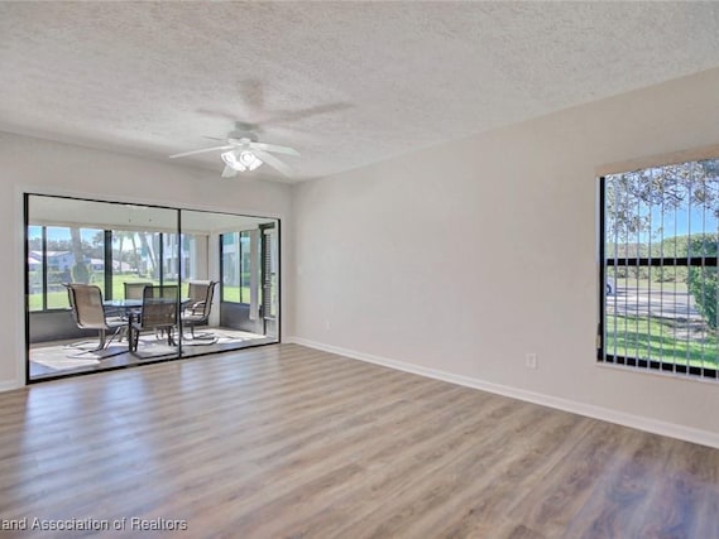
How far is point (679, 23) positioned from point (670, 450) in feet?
8.70

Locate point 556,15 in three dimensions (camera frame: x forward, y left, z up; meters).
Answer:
(2.14, -1.07, 1.38)

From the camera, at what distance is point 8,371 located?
397 centimetres

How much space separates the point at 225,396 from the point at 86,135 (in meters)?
2.98

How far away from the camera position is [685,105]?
9.23 feet

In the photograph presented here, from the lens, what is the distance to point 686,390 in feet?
9.19

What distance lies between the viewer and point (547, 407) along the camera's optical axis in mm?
3458

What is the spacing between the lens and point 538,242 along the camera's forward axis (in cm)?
355

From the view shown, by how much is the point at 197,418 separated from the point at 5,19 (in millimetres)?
2822

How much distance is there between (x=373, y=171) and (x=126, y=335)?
451cm

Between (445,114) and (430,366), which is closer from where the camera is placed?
(445,114)

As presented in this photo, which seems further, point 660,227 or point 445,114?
point 445,114

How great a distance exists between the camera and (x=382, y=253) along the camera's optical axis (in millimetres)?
5010

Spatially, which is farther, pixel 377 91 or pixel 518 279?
pixel 518 279

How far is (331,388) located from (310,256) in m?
2.59

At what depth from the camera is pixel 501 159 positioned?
3.82 meters

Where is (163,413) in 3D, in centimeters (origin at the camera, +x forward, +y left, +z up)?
(330, 163, -120)

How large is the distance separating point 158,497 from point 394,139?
3608mm

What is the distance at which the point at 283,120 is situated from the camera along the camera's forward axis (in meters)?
3.61

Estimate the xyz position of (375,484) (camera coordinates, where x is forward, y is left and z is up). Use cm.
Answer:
(224, -9, -122)

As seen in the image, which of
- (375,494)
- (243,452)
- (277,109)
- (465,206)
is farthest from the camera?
(465,206)

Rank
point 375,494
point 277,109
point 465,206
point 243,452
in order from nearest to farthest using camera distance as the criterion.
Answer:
point 375,494, point 243,452, point 277,109, point 465,206

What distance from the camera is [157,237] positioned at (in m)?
5.49
